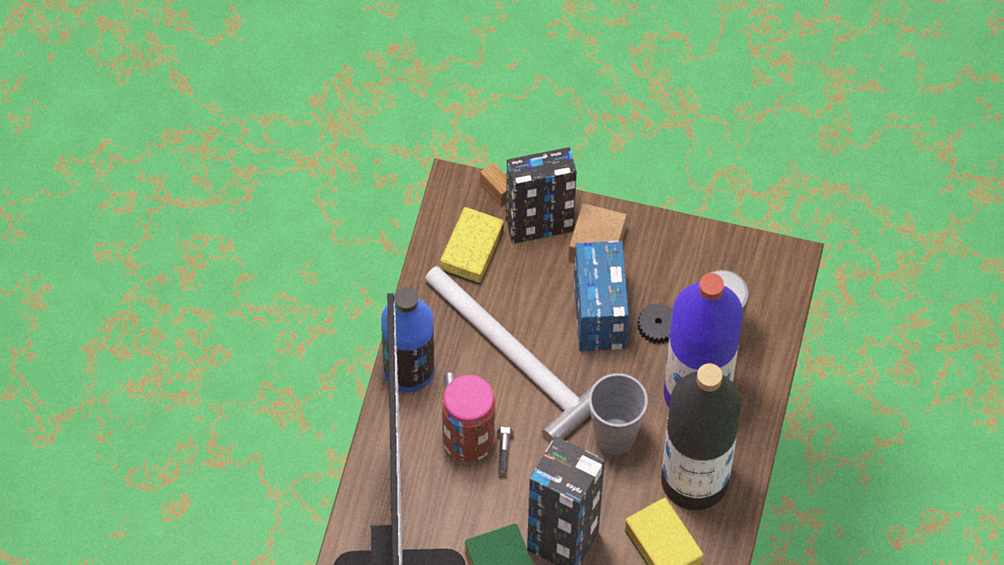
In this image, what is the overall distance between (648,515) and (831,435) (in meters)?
0.893

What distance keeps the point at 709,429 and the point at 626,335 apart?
1.034ft

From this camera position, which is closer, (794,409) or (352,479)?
(352,479)

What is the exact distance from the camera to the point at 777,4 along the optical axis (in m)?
5.612

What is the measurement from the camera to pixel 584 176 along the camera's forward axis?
5463 mm

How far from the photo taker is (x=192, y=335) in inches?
209.81

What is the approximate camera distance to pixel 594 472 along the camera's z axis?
424.9 centimetres

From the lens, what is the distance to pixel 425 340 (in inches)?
174.47

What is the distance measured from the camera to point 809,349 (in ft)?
17.478

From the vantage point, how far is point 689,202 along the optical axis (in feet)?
17.858

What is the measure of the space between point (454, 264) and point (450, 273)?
28mm

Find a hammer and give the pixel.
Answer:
(518, 355)

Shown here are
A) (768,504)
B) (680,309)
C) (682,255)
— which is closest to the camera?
(680,309)

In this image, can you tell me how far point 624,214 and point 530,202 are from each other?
14.2 centimetres

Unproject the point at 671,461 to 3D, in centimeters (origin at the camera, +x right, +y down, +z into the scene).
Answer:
(21.4, 22.5, 438.5)

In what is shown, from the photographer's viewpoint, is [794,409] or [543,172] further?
[794,409]

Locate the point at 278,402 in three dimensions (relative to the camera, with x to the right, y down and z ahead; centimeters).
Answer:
(-33.9, 18.2, 527.9)

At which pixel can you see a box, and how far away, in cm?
[601,296], 450.2 cm

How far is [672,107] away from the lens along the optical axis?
18.118 ft
